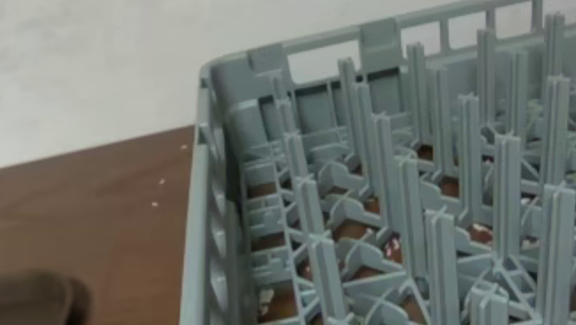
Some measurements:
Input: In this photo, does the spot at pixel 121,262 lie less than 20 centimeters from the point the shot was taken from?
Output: No
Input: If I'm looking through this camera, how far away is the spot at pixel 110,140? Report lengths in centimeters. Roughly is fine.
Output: 62 centimeters or so.
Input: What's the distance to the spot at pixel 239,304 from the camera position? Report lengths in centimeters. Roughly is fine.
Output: Roughly 29 centimeters from the viewpoint.
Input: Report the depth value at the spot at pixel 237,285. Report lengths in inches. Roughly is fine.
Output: I'd say 12 inches.
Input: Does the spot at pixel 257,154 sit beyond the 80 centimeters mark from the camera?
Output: No
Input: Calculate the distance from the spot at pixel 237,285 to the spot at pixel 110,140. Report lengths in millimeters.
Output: ~377 millimeters
